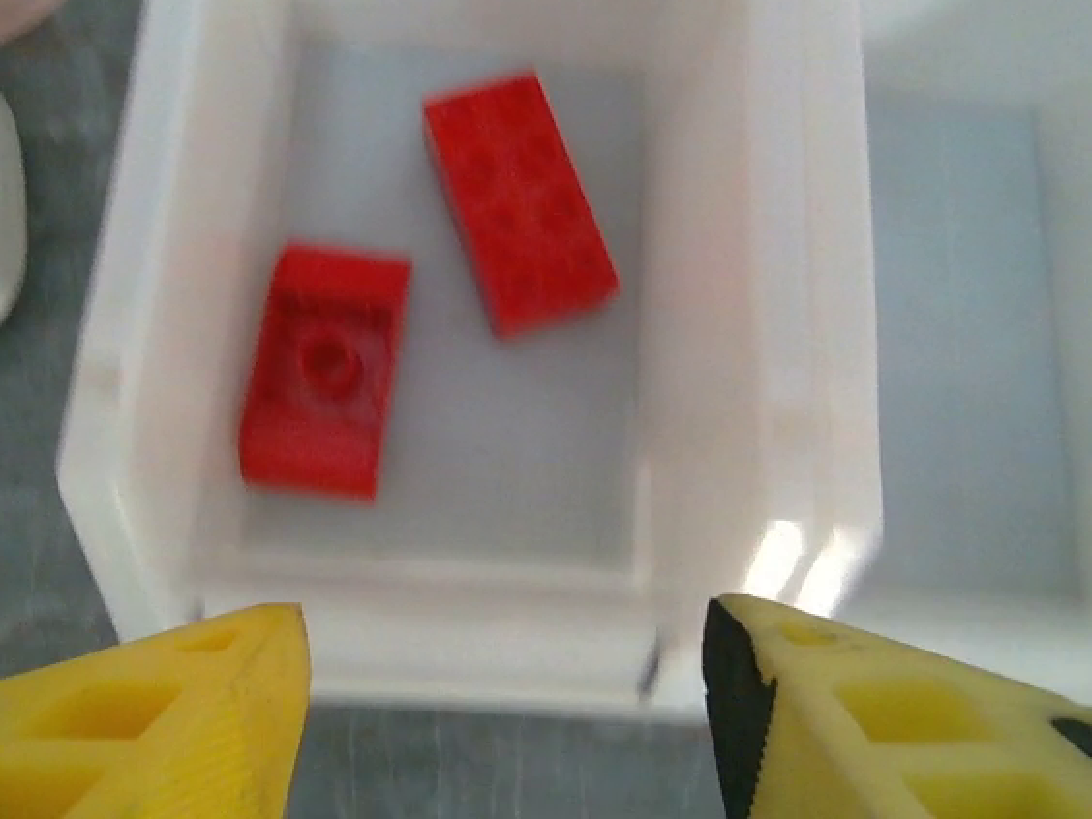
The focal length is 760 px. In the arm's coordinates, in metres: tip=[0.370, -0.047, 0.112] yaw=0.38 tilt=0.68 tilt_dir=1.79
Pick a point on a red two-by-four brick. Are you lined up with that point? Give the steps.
Red two-by-four brick: pixel (527, 227)
Going straight down, the gripper lands at: (466, 597)
Gap right in the image ≈ 0.017 m
Gap up in the image ≈ 0.086 m
Image right, in the arm's axes = (cos(yaw), sin(yaw)) = (cos(0.38), sin(0.38)) = (0.929, 0.371)
Image up, in the arm's axes = (-sin(yaw), cos(yaw)) = (-0.371, 0.929)
Move = gap right * image right + gap up * image up = 0.017 * (0.929, 0.371) + 0.086 * (-0.371, 0.929) = (-0.016, 0.086) m
New position = tip + move = (0.370, -0.047) + (-0.016, 0.086) = (0.354, 0.039) m
Distance to move = sqrt((-0.016)^2 + 0.086^2) = 0.087 m
Lined up (within 0.02 m)? 0.087 >= 0.02, so no
